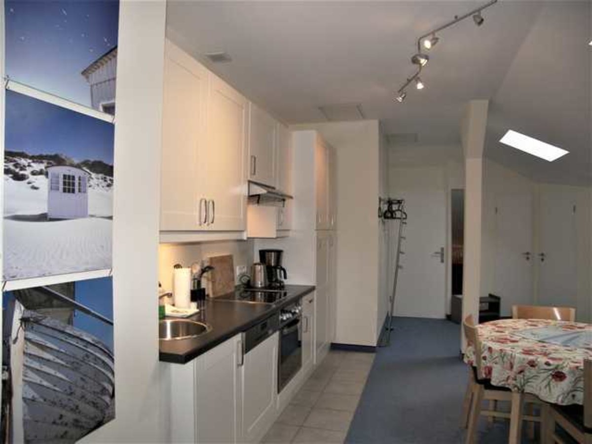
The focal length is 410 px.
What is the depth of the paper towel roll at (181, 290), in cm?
267.9
